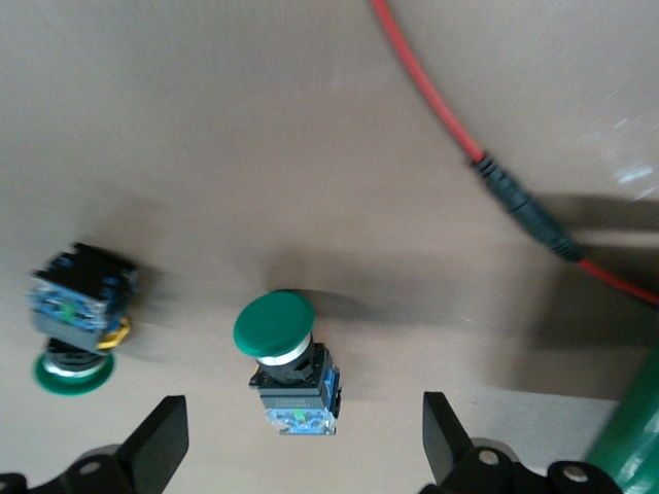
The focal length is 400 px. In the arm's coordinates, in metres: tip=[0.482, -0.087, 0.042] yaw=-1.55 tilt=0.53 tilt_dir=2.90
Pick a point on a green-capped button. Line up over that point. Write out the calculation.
Green-capped button: at (275, 323)
Going straight down, the gripper lands at: (326, 317)
Gap right in the picture ~ -0.021 m
Gap up in the picture ~ 0.013 m
Picture right, in the arm's axes = (cos(yaw), sin(yaw)) = (cos(-1.55), sin(-1.55)) = (0.021, -1.000)
Picture up, in the arm's axes = (-sin(yaw), cos(yaw)) = (1.000, 0.021)
Move = gap right * picture right + gap up * picture up = -0.021 * (0.021, -1.000) + 0.013 * (1.000, 0.021) = (0.013, 0.021) m
New position = tip + move = (0.482, -0.087) + (0.013, 0.021) = (0.495, -0.066) m
Distance to move = sqrt(0.013**2 + 0.021**2) = 0.025 m
Lined up before the move (within 0.02 m)? 0.025 >= 0.02, so no
